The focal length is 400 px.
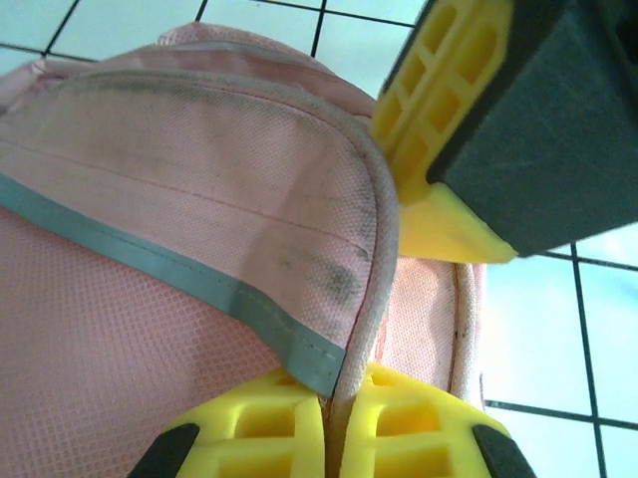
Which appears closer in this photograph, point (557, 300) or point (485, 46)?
point (485, 46)

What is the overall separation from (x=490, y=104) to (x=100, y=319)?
0.355ft

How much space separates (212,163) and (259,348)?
0.173 ft

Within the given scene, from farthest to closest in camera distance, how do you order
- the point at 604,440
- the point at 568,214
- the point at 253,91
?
the point at 604,440, the point at 253,91, the point at 568,214

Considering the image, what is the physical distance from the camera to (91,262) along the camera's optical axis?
0.12 meters

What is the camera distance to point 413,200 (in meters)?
0.09

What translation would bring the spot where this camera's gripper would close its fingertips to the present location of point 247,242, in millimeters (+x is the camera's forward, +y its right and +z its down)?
(9, -19, -34)

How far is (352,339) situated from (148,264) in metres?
0.07

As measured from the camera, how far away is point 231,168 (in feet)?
0.36

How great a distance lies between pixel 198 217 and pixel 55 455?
0.225ft

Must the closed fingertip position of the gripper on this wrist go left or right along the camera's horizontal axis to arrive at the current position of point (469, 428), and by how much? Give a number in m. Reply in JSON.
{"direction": "right", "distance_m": 0.023}

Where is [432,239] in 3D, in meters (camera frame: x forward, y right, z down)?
(0.097, 0.028, 0.000)

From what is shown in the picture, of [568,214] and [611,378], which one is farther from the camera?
[611,378]

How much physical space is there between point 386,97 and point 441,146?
3.7 cm

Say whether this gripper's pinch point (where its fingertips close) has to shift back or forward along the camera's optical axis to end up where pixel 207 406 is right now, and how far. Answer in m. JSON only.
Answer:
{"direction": "back", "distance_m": 0.024}

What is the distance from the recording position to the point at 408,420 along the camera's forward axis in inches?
2.82

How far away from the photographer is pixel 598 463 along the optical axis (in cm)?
21.3

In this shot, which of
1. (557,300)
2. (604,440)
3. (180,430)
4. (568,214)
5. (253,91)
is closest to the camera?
(180,430)

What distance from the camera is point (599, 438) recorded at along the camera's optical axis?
21.9 centimetres

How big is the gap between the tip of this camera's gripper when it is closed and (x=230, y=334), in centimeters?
2.7

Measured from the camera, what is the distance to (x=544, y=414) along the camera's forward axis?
0.22 metres

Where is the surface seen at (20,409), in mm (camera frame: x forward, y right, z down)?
(101, -77, 44)

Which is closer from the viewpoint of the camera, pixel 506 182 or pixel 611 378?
pixel 506 182

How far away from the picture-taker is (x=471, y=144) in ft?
0.23

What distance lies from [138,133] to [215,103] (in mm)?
29

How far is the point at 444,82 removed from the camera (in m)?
0.08

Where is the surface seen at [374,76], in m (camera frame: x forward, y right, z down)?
(0.314, 0.046, -0.132)
